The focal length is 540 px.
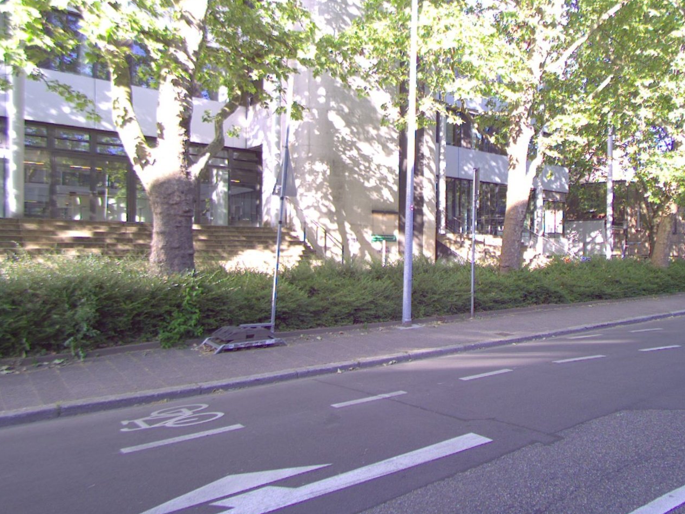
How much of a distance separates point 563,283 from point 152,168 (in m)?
11.4

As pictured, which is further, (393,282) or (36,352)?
(393,282)

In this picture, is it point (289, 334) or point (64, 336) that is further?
point (289, 334)

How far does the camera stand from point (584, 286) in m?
14.5

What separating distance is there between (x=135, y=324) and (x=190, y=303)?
78 centimetres

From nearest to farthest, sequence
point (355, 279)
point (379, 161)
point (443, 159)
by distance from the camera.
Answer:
point (355, 279)
point (379, 161)
point (443, 159)

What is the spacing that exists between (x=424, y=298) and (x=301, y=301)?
127 inches

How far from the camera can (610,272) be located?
16663 mm

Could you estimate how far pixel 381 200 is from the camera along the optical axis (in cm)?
2046

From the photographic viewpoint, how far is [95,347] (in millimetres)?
7626

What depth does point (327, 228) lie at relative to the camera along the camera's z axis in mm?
19268

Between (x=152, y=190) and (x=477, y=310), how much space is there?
7139 mm

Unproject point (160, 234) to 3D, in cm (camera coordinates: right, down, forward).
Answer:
(-284, -35, 877)

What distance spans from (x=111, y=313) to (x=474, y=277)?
290 inches

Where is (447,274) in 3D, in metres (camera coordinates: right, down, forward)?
(2.52, 0.41, 12.66)

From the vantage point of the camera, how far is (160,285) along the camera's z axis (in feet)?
26.9

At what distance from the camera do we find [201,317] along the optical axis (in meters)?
8.45

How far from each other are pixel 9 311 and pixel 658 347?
937cm

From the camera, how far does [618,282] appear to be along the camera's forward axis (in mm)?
15970

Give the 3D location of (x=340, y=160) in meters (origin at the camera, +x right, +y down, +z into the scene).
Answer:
(-0.02, -3.37, 19.41)

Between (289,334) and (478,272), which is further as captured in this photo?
(478,272)

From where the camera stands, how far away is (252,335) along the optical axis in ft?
27.2

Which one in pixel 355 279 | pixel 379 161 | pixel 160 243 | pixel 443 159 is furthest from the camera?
pixel 443 159
